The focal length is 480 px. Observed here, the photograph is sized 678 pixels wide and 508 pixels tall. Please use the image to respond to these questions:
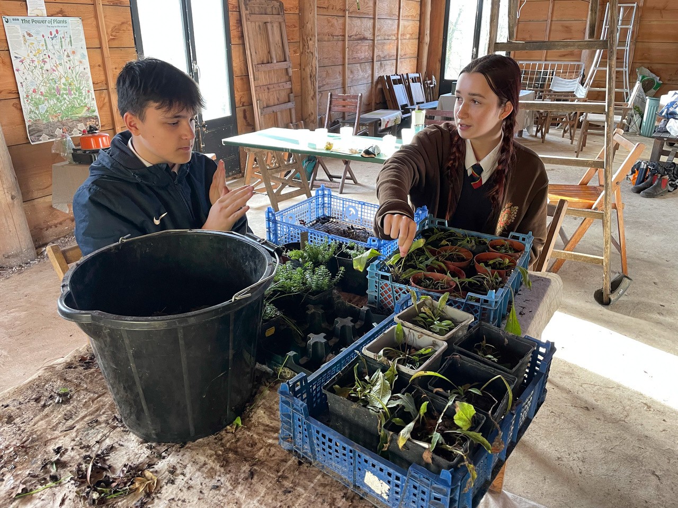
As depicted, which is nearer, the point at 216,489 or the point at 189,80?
the point at 216,489

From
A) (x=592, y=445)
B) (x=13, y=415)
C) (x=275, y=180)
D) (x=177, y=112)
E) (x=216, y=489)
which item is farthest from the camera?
(x=275, y=180)

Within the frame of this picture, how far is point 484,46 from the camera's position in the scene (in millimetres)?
9125

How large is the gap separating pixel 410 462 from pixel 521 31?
10.8m

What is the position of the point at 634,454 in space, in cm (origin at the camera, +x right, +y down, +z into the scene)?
(128, 87, 208)

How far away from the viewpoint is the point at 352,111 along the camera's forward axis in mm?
6000

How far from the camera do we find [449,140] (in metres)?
1.93

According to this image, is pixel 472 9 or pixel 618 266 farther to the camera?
pixel 472 9

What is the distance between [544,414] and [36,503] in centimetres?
211

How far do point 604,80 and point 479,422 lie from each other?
10276mm

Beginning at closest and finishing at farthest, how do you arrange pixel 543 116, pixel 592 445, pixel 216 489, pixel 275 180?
pixel 216 489 → pixel 592 445 → pixel 275 180 → pixel 543 116

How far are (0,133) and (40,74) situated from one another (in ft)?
1.95

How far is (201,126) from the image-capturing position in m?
5.24

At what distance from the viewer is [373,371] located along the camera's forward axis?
40.3 inches

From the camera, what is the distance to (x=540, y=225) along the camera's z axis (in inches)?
76.0

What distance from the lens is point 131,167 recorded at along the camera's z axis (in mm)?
1419

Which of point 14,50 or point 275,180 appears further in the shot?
point 275,180

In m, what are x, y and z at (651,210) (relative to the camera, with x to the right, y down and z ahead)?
(3.34, -0.46, 5.11)

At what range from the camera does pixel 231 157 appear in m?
5.99

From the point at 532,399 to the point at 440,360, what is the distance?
0.22 m

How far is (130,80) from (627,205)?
215 inches

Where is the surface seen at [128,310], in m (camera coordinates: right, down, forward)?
(-0.51, 0.14, 1.16)

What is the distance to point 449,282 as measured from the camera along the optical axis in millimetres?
1358
